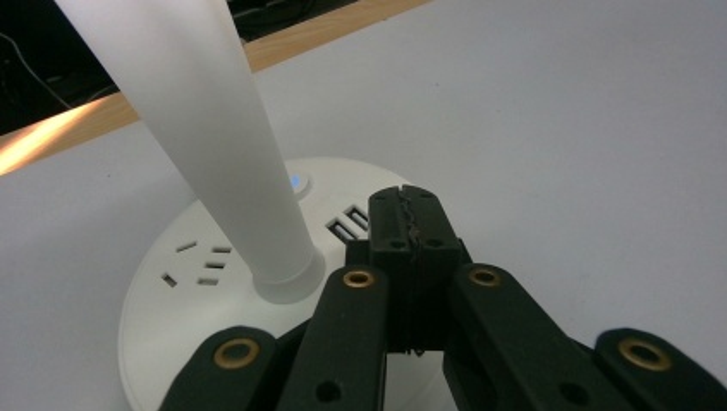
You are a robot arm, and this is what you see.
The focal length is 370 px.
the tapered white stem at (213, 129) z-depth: 0.07 m
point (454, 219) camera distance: 0.17 m
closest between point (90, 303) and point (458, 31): Point (90, 303)
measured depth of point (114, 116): 0.29 m
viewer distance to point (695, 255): 0.14 m
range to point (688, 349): 0.12 m
